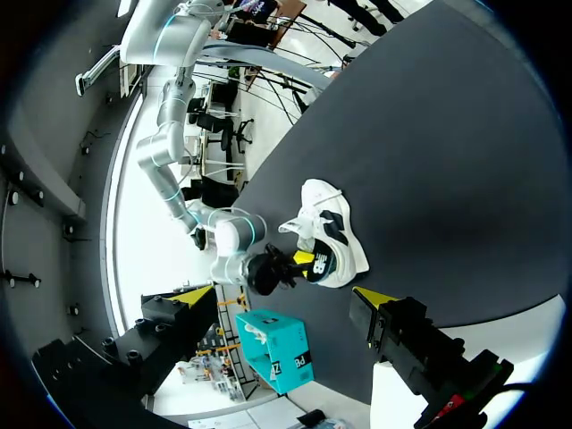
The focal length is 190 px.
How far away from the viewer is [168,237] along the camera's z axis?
2922 millimetres

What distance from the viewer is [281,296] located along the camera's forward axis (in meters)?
0.748

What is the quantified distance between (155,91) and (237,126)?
9.292 ft

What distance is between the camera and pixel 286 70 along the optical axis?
729 millimetres

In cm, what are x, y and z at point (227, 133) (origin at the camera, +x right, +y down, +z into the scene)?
(-94.7, -143.2, 283.2)

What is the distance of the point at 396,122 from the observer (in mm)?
309

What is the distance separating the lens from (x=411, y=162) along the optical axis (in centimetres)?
29.6

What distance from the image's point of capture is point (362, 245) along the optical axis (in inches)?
16.20

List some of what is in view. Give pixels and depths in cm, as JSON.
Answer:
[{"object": "shoe", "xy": [335, 232], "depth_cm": 40.8}]

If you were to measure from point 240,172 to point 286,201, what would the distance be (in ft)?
9.817

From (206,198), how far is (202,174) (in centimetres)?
73.4

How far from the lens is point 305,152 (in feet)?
1.907

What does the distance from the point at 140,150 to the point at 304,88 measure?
200.8 cm

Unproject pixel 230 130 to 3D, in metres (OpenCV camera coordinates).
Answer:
(-0.912, -1.508, 2.852)

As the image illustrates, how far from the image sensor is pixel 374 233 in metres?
0.382

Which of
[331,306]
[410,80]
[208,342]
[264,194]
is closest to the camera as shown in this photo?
[410,80]

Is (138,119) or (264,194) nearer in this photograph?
(264,194)

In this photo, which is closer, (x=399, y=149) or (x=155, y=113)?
(x=399, y=149)
